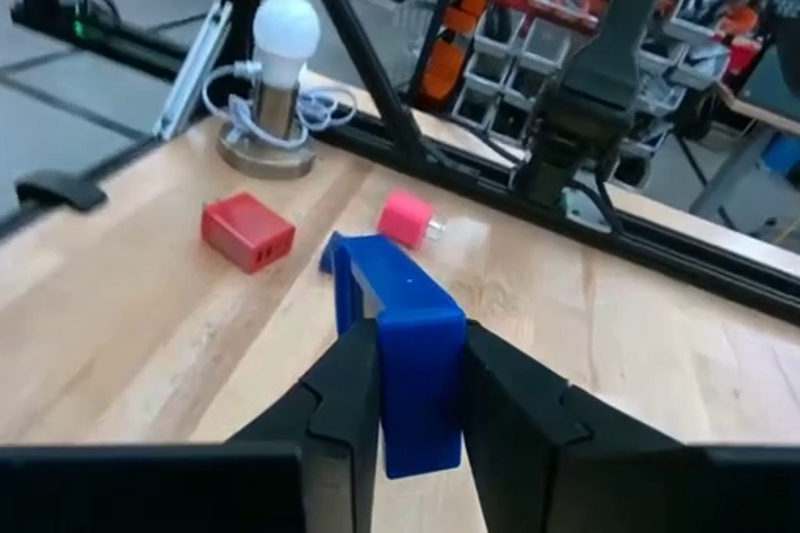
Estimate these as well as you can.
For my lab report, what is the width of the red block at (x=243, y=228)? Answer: 6.5 cm.
